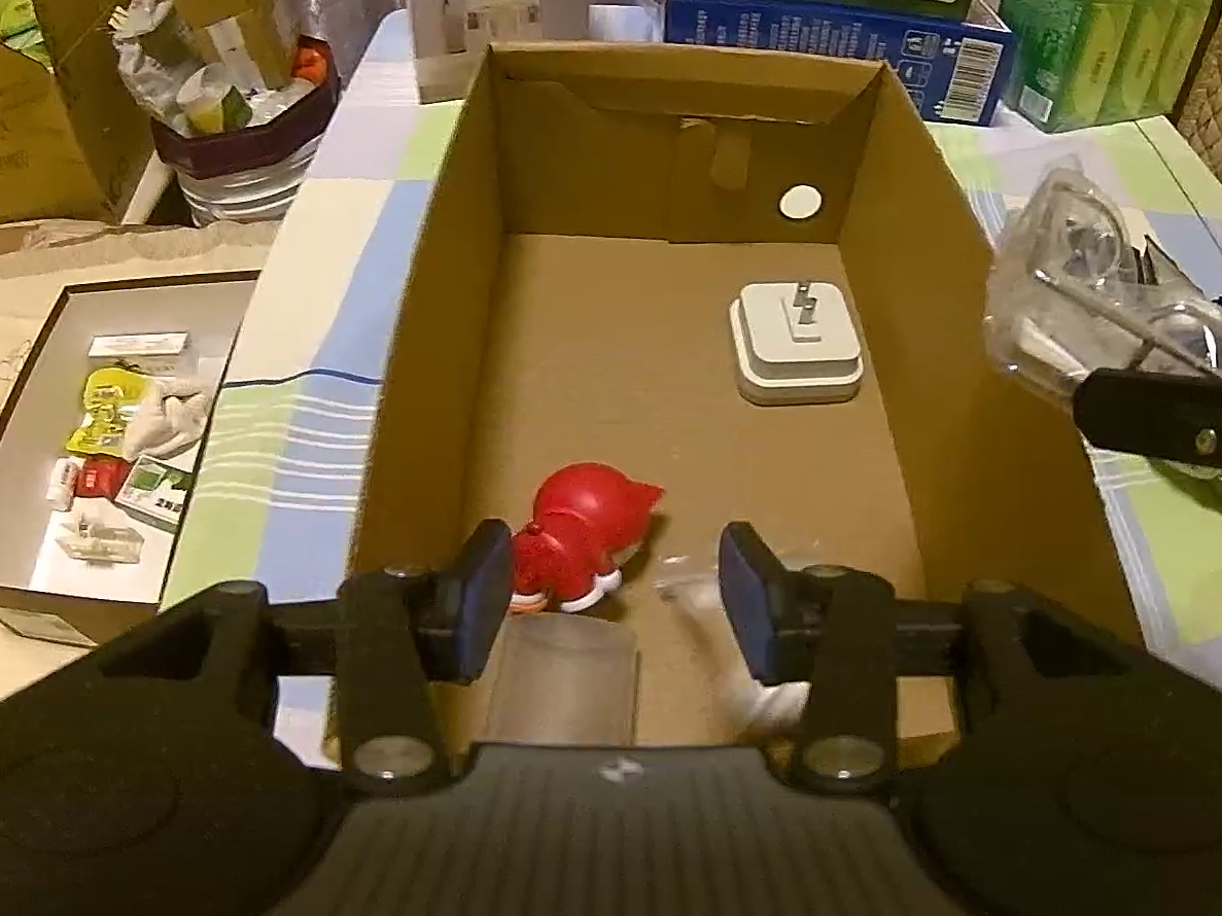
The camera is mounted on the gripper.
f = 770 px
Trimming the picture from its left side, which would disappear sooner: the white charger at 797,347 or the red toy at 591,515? the red toy
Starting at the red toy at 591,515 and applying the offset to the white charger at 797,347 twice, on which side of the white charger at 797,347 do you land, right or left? right
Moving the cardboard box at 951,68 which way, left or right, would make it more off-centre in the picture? right
